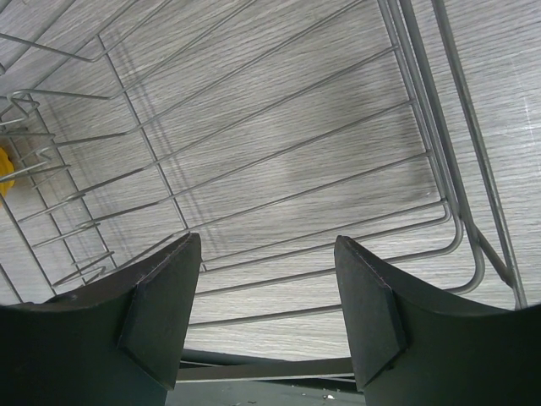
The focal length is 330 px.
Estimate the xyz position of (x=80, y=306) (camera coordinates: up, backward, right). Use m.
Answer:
(-0.020, -0.062, -0.036)

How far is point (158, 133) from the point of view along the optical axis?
11.10 inches

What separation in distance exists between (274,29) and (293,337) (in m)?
0.251

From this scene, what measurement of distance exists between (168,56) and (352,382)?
0.314m

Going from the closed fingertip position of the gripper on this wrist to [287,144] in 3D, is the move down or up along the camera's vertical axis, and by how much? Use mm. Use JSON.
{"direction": "up", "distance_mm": 60}

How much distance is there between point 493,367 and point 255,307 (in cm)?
27.0

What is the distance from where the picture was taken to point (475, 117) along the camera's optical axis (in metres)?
0.190

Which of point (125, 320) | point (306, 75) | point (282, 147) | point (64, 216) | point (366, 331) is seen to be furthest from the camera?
point (64, 216)

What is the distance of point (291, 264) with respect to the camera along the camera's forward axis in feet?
0.897

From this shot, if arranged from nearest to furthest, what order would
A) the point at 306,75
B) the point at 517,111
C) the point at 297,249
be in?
the point at 517,111
the point at 306,75
the point at 297,249

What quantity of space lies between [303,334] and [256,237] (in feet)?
0.322

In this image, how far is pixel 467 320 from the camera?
0.159 feet

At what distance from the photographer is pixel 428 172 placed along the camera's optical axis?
20.9cm

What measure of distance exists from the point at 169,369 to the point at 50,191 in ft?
1.128

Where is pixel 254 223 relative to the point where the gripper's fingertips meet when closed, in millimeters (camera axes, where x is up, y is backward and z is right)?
(1, -125, -12)

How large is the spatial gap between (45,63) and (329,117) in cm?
27.4

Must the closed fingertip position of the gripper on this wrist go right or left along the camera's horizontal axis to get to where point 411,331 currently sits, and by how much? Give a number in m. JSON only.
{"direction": "right", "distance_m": 0.032}

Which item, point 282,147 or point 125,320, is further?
point 282,147

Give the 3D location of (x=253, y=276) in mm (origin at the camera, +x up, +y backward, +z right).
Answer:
(-65, -293, -16)

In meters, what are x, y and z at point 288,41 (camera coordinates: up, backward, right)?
(0.105, -0.215, 0.011)

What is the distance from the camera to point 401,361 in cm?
7.4

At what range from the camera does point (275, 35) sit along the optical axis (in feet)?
0.717

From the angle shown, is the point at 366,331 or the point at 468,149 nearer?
the point at 366,331

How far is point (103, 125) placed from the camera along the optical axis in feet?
0.994

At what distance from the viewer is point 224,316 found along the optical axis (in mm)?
324

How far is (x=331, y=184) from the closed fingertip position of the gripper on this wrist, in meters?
0.079

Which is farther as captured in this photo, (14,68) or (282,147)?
(14,68)
